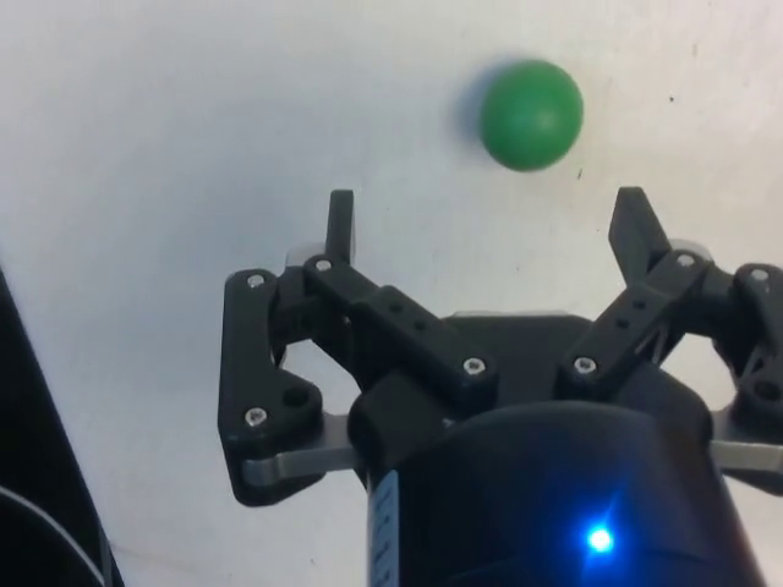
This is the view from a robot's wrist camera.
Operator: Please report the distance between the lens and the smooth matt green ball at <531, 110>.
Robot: Around 29.3 centimetres
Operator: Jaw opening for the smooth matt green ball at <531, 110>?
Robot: Around 4.0 centimetres
